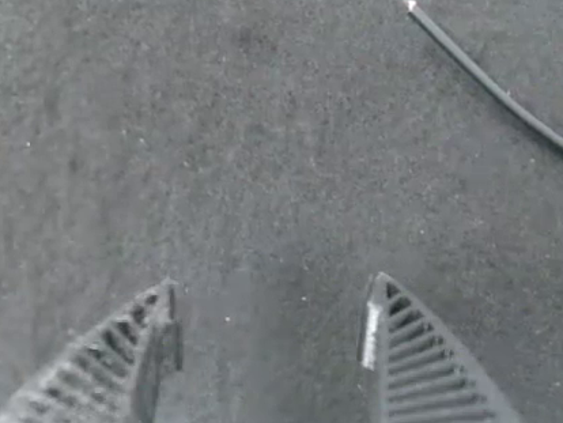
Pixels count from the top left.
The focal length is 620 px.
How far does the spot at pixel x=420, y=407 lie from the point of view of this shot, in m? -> ~0.097 m
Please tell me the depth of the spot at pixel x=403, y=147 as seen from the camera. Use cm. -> ~17.8 cm
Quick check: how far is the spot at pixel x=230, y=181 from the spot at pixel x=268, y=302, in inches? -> ~1.4 in
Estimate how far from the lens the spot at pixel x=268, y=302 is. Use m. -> ~0.164 m
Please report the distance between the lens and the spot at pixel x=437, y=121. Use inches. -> ~7.1 in
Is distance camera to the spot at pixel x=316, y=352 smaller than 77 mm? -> nope
